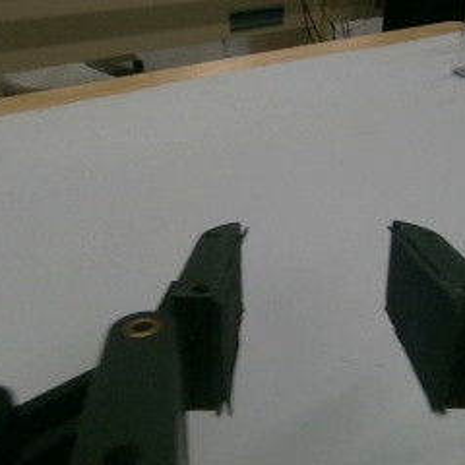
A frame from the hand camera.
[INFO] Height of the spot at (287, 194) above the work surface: 0.000 m
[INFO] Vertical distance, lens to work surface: 0.148 m
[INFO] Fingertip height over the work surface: 0.069 m
